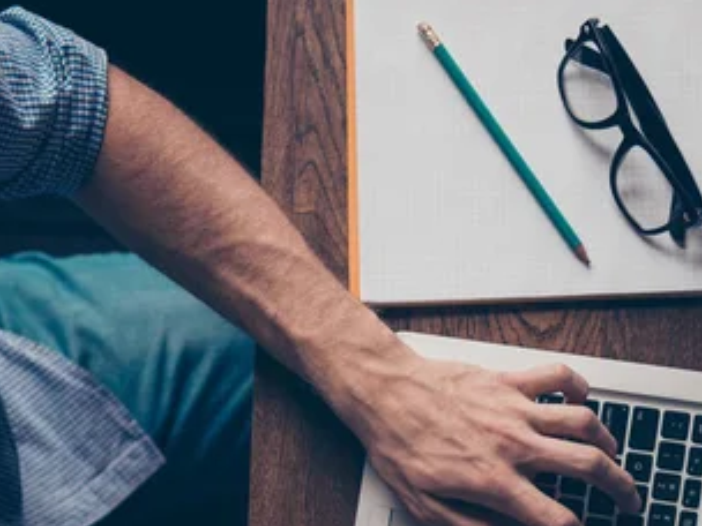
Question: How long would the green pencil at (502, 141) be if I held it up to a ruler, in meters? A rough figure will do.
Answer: 0.2 metres

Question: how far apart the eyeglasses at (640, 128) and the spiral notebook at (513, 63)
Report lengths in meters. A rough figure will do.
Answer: 0.1 metres

